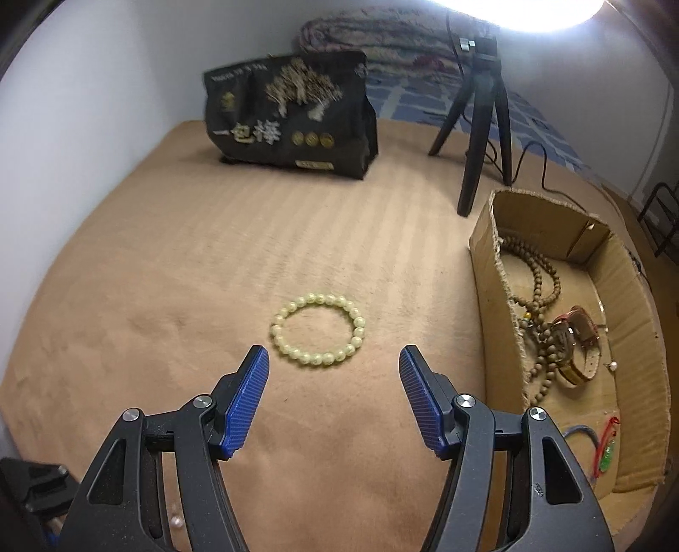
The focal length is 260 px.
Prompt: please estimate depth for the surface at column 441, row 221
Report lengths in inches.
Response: 9.3

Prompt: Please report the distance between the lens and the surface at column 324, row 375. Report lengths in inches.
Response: 6.3

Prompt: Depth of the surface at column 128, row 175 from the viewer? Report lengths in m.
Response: 0.381

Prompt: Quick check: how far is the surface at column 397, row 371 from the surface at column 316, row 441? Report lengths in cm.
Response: 6.8

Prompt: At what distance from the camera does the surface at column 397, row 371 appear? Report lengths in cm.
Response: 15.8

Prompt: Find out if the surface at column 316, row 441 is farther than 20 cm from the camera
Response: No

